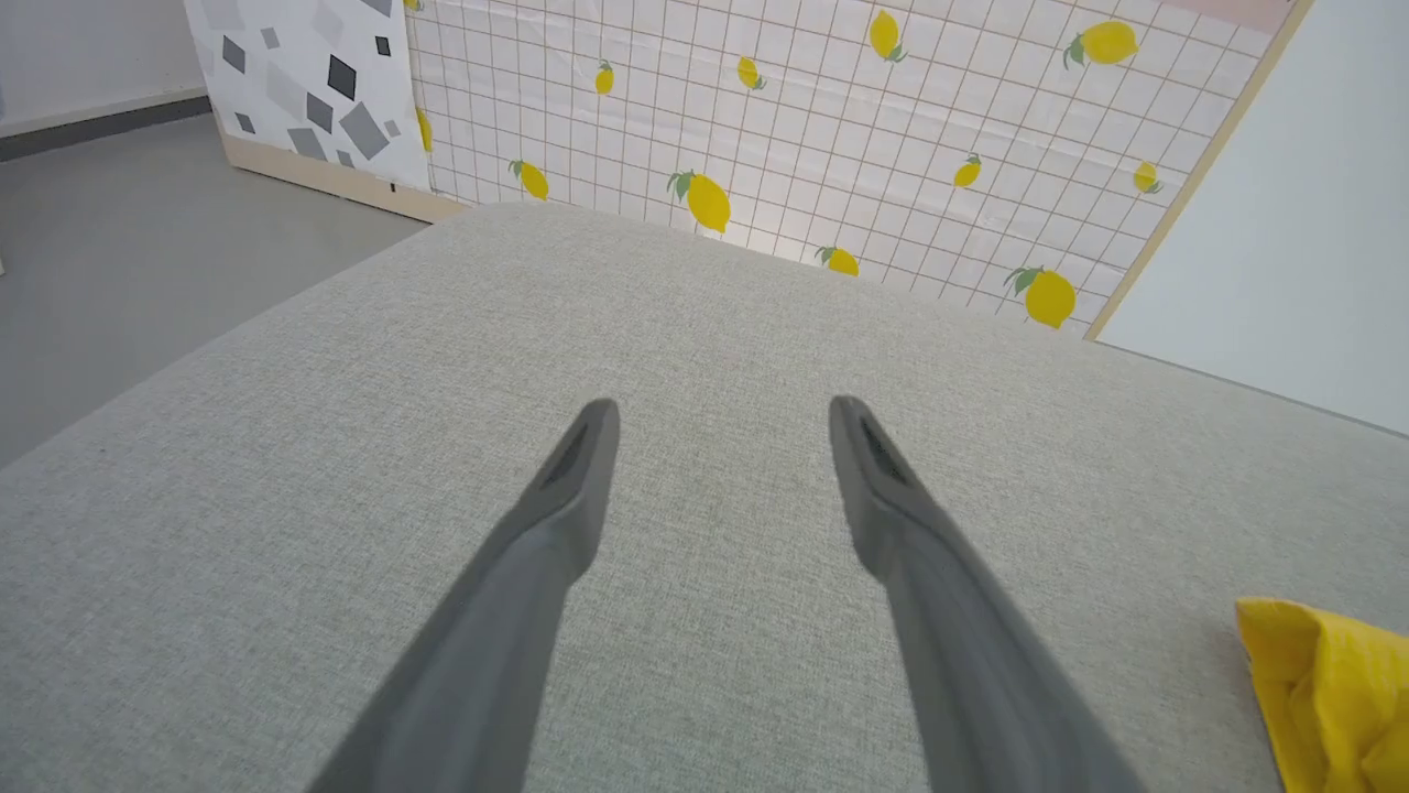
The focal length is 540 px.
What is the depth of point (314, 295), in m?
0.325
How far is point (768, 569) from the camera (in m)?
0.199
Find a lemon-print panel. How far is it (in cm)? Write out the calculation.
Location: (771, 133)
Edges: (429, 164), (1197, 164)
Apparent size = 1197 - 429 = 768 px
Physical size: about 128.8 cm
Depth = focal length * physical size / apparent size = 540 * 128.8 / 768 = 90.6 cm
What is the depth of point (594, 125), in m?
0.927
